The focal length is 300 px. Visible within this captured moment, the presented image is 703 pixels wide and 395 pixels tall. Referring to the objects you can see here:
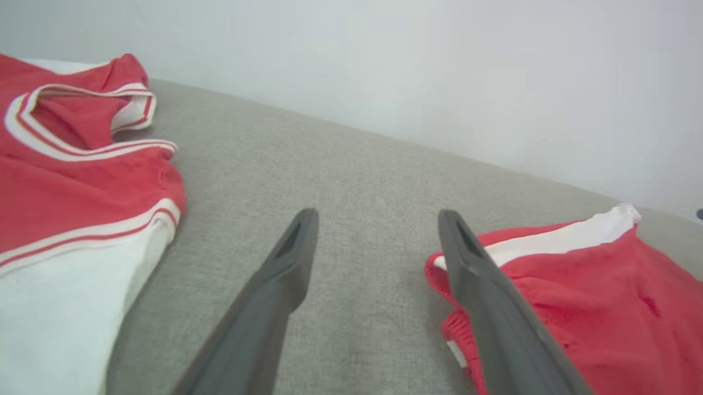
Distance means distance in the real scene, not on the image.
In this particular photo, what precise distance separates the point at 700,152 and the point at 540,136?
35.4 centimetres

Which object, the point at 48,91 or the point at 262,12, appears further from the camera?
the point at 262,12

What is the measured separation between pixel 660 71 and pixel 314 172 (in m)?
0.623

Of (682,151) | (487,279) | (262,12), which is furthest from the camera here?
(682,151)

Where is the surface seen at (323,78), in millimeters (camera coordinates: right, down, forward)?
(-46, -199, 506)

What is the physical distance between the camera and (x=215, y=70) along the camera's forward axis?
1.666 feet

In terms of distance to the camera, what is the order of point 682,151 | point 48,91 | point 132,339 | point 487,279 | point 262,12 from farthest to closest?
point 682,151 → point 262,12 → point 48,91 → point 132,339 → point 487,279

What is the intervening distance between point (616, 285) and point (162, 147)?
1.145ft

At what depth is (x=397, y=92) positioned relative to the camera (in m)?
0.513

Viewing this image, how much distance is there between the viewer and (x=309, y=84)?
512 mm

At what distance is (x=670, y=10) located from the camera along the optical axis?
1.349 feet

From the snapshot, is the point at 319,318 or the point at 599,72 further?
the point at 599,72

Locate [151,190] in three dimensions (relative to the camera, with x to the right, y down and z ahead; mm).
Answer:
(-121, -4, 185)

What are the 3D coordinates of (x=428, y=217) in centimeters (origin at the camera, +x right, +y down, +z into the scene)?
(6.6, 1.7, 25.1)

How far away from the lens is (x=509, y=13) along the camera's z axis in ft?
1.429

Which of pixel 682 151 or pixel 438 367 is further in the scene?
pixel 682 151

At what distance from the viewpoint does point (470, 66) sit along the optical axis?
1.582 ft

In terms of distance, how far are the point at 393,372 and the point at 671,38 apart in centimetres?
66.8

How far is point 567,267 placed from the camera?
0.737 feet

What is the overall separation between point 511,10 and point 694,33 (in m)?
0.313

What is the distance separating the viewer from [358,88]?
0.512 metres

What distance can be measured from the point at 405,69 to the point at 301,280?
48.1 cm

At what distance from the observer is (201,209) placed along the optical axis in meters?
0.205
